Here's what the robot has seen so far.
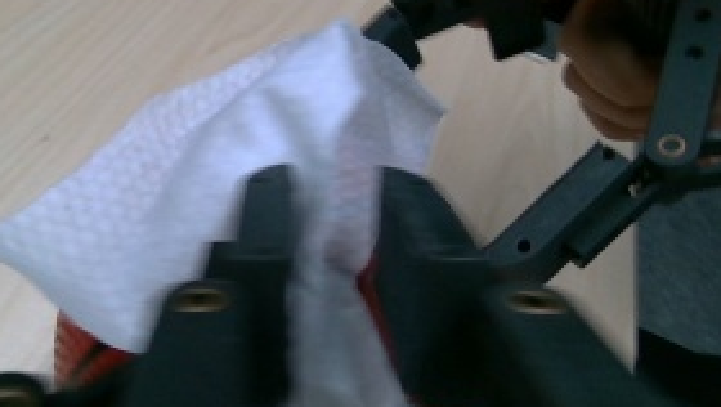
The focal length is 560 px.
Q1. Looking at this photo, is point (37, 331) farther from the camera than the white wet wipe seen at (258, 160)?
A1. yes

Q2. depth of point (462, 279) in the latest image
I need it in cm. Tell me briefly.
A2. Looks like 8.0 cm.

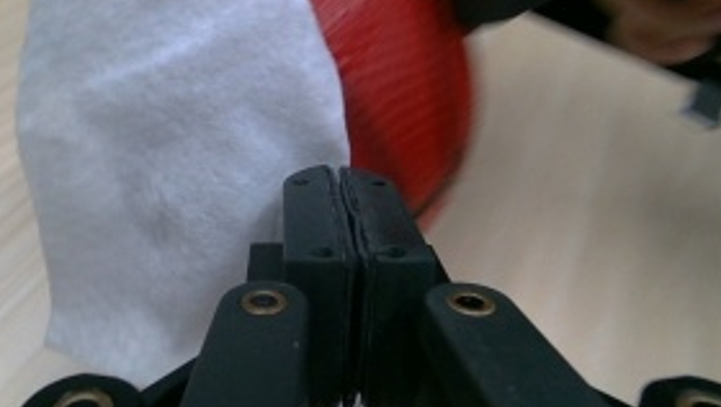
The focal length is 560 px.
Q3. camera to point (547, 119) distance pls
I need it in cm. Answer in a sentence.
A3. The depth is 31.4 cm.

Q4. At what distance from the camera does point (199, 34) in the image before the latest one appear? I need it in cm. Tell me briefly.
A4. About 35.1 cm.

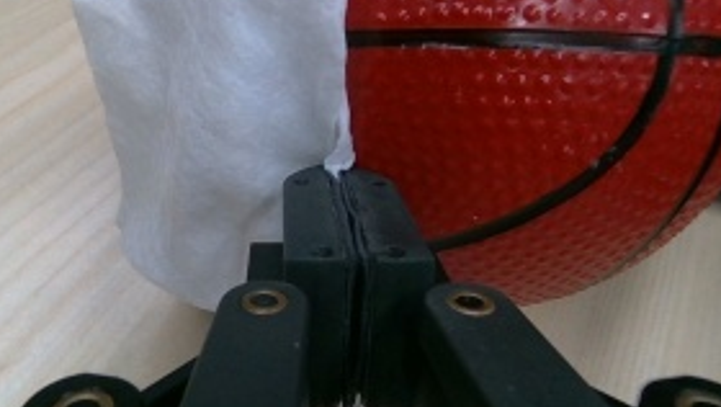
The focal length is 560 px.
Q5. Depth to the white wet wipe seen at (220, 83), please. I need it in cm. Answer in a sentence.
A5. It's about 9.2 cm away.

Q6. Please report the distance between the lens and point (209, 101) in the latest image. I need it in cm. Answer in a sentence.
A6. The depth is 9.3 cm.

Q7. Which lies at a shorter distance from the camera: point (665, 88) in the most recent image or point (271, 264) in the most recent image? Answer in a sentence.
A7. The nearer one is point (271, 264) in the most recent image.

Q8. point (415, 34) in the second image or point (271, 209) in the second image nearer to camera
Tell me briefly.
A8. Looks like point (271, 209) in the second image.

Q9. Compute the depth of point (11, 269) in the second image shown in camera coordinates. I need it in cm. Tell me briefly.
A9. Somewhere near 17.8 cm.

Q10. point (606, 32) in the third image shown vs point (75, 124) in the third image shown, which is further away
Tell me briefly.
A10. Point (75, 124) in the third image shown.

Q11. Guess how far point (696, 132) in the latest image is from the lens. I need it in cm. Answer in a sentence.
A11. I'd say 11.5 cm.

